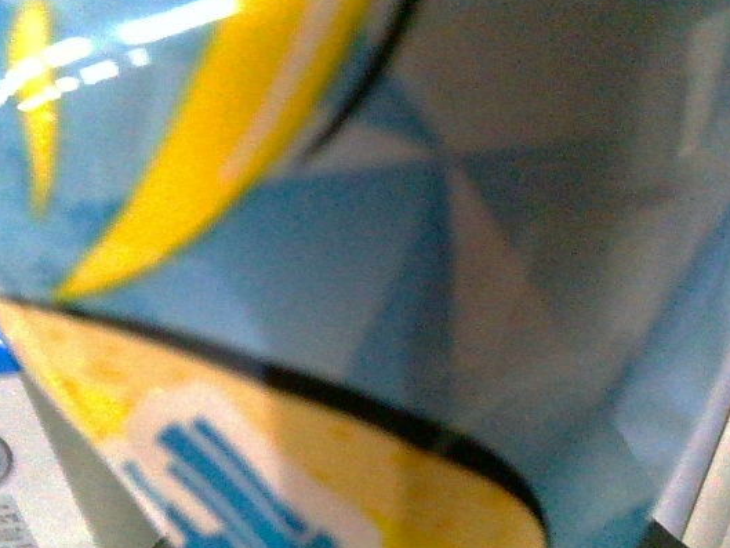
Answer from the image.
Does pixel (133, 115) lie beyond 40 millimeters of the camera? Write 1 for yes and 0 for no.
1
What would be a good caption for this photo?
A blurry close-up of a shiny wrapper with bold printed shapes.
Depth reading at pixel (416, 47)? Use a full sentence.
From the lens, pixel (416, 47) is about 61 millimeters away.
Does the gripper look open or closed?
It looks open
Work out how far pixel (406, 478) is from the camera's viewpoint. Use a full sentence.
The distance from the camera to pixel (406, 478) is 74 millimeters.
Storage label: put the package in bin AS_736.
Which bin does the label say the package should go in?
AS_736
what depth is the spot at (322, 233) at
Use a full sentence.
The camera is separated from the spot at (322, 233) by 67 millimeters.
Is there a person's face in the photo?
No, there is no face in view.
